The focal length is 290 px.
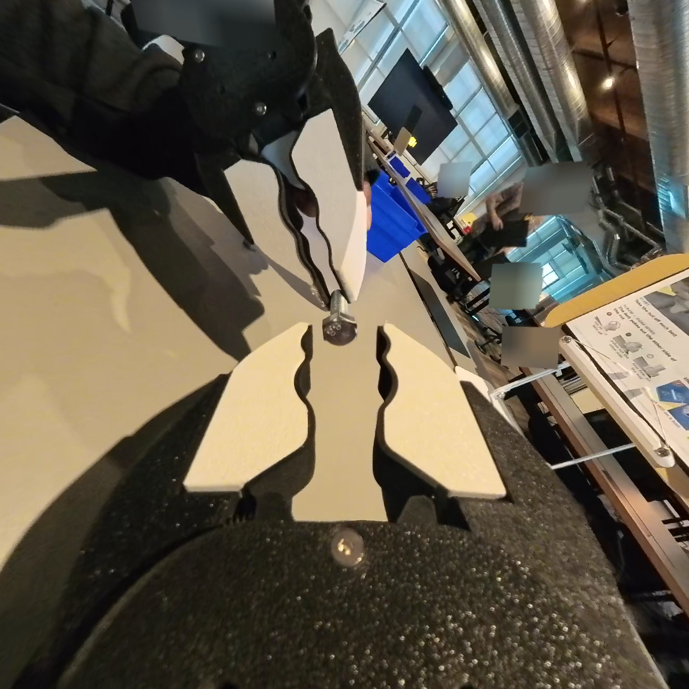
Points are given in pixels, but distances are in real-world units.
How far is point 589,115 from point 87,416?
684.2 centimetres

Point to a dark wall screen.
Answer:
(410, 101)

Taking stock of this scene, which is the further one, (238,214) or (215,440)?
(238,214)

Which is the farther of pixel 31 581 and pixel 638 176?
pixel 638 176

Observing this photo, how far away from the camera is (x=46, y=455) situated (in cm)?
12.2

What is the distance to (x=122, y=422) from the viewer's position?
146 millimetres

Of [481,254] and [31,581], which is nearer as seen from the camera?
[31,581]

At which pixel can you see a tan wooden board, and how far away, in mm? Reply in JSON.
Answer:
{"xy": [611, 287], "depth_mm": 498}

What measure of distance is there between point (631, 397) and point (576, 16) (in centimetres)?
555.9

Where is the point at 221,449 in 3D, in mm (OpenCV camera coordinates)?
(-29, 25, 68)

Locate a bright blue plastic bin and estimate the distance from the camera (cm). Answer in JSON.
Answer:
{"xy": [391, 231], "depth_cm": 54.8}

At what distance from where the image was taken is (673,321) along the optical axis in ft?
1.409

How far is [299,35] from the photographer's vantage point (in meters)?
0.133

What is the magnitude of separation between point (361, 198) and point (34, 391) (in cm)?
17.8

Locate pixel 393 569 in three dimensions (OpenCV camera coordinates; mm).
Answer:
(8, 36, 46)

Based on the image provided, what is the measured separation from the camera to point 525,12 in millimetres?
3535

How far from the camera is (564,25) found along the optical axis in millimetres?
3727

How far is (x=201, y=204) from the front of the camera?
301mm

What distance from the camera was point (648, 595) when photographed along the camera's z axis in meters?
1.189

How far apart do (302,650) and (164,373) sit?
0.564 feet
